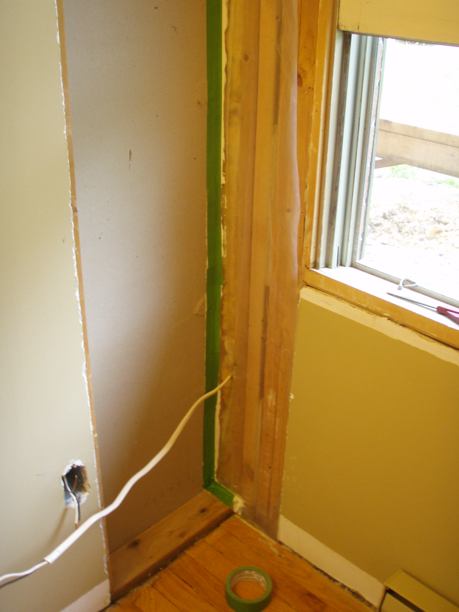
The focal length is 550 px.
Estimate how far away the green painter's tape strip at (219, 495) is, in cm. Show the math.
Endpoints: (205, 486), (232, 506)
Actual size ≈ 12.3 cm
Size in pixels = √((232 − 205)² + (506 − 486)²) = 34 px
Depth = focal length × actual size / size in pixels = 550 × 12.3 / 34 = 199.0 cm
